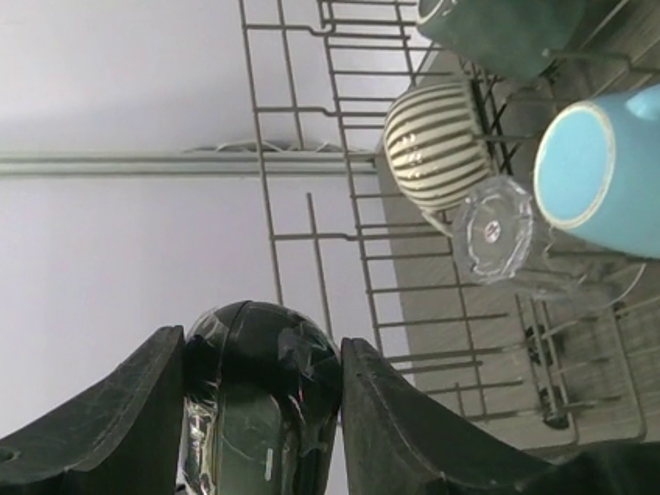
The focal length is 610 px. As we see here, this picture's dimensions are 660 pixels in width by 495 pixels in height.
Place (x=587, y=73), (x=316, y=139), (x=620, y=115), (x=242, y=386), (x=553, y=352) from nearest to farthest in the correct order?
(x=242, y=386) → (x=620, y=115) → (x=587, y=73) → (x=553, y=352) → (x=316, y=139)

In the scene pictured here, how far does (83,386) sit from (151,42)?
0.437 meters

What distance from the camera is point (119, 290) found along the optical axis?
82.2 centimetres

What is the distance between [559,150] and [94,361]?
2.187 ft

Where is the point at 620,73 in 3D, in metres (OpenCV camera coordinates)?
(0.190, -0.113, 0.424)

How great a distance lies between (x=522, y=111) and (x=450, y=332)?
280 millimetres

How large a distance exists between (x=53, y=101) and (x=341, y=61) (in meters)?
0.370

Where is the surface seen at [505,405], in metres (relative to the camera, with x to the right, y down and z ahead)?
(0.167, 0.152, 0.592)

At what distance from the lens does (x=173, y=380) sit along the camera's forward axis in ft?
0.349

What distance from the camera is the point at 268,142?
3.084 feet

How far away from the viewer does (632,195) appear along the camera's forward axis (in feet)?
0.871

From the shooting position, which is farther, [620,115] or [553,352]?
[553,352]

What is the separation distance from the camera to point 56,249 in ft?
2.696

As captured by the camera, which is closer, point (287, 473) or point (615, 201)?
point (287, 473)

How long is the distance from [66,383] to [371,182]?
54.0 cm

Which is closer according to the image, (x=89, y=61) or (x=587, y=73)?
(x=587, y=73)

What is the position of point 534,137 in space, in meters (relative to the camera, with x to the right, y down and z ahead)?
(0.154, -0.082, 0.483)

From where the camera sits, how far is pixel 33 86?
0.730m

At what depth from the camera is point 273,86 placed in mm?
804

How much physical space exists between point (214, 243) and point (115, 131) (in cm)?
20.9

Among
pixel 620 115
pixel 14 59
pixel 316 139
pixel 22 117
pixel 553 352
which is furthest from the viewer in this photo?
pixel 316 139

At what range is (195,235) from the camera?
2.898 ft

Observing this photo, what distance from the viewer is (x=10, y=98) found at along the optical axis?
0.744m
